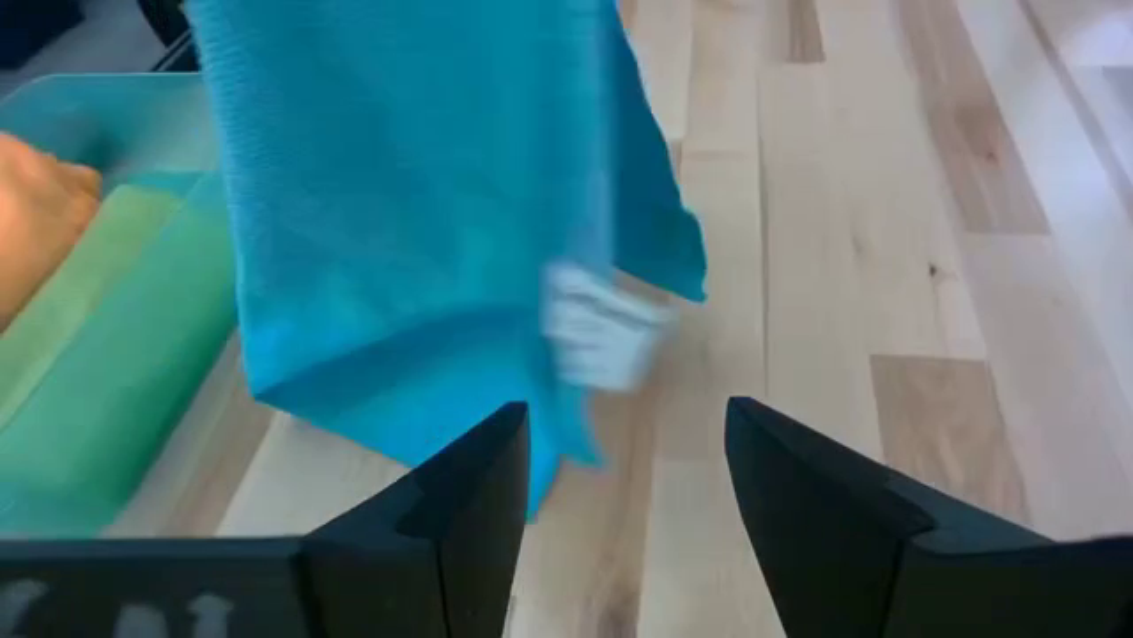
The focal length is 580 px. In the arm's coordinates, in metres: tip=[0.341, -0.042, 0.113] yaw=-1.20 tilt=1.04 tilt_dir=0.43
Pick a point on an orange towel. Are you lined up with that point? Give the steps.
Orange towel: pixel (48, 186)
Spot straight below the gripper: (636, 592)
Error right in the picture ~ -0.282 m
Error up in the picture ~ 0.180 m
Picture right, in the arm's axes = (cos(yaw), sin(yaw)) = (cos(-1.20), sin(-1.20)) = (0.362, -0.932)
Picture up, in the arm's axes = (-sin(yaw), cos(yaw)) = (0.932, 0.362)
Move = error right * picture right + error up * picture up = -0.282 * (0.362, -0.932) + 0.180 * (0.932, 0.362) = (0.066, 0.328) m
New position = tip + move = (0.341, -0.042) + (0.066, 0.328) = (0.407, 0.286) m
Length of the move = sqrt(0.066**2 + 0.328**2) = 0.335 m
Lined up (within 0.02 m)? 0.335 >= 0.02, so no
